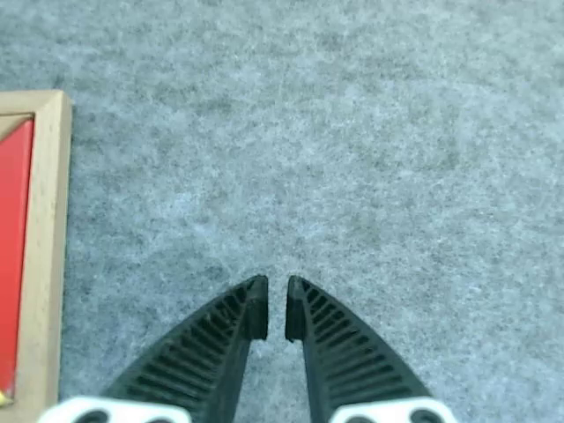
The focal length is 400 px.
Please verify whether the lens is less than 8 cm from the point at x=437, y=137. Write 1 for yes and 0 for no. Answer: 0
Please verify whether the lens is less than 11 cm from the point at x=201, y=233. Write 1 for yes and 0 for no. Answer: 0
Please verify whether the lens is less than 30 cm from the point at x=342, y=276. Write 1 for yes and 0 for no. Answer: 1
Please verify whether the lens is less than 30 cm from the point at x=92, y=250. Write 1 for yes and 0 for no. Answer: 1
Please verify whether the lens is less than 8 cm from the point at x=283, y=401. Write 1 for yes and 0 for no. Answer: 0
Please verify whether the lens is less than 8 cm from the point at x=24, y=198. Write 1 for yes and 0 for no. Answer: 0
